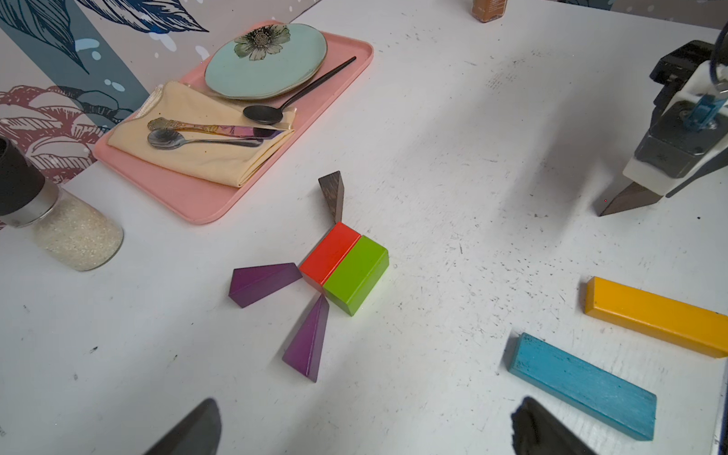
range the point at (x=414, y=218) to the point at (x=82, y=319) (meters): 0.36
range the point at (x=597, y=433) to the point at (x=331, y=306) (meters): 0.22
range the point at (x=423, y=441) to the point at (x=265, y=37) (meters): 0.61
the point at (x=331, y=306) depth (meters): 0.29
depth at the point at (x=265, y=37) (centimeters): 55
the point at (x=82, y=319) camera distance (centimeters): 31
